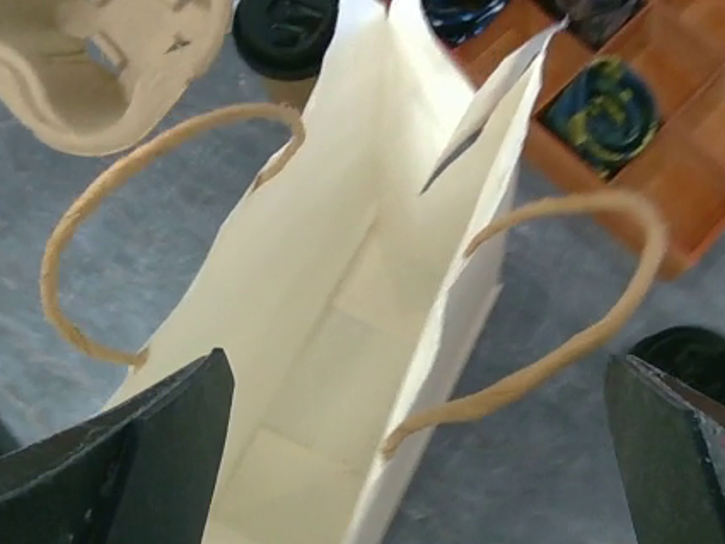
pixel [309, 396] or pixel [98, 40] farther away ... Pixel [309, 396]
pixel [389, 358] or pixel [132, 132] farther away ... Pixel [389, 358]
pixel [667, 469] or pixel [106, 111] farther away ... Pixel [106, 111]
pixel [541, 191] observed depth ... 56.2 cm
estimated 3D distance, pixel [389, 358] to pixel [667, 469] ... 41.7 cm
